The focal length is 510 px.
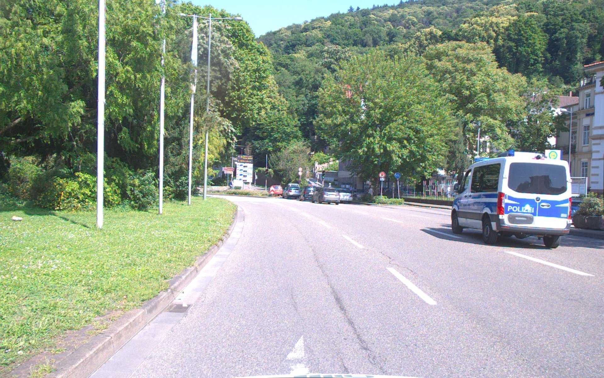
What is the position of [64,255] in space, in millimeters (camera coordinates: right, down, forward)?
(-4041, 1107, 8444)

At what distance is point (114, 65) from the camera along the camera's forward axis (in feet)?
53.6

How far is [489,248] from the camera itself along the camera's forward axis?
12717 millimetres

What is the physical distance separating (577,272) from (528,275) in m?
1.17

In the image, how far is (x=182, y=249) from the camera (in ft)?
32.2

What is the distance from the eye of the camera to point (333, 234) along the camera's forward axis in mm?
15633

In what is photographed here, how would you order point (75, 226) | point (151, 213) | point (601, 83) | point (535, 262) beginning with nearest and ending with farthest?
1. point (535, 262)
2. point (75, 226)
3. point (601, 83)
4. point (151, 213)

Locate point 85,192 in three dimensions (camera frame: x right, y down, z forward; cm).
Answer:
(-803, 23, 1845)

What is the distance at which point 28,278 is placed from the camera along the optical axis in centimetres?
651

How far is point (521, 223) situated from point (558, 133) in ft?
216

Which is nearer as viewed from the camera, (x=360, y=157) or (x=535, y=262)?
(x=535, y=262)

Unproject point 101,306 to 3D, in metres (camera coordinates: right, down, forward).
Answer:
(-2.19, 1.22, 5.41)

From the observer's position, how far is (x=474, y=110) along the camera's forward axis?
2467 inches

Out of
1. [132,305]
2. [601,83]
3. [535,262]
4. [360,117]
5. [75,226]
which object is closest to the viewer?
[132,305]

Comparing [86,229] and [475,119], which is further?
[475,119]

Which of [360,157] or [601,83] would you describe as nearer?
[601,83]

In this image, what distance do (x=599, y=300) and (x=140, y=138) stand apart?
19.7 m

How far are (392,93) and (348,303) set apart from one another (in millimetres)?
45302

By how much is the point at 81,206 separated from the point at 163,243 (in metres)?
9.17

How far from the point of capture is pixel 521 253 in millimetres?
12011

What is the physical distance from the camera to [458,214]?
56.4 feet

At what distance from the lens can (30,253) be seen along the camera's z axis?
27.6ft

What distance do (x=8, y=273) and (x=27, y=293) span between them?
1097mm
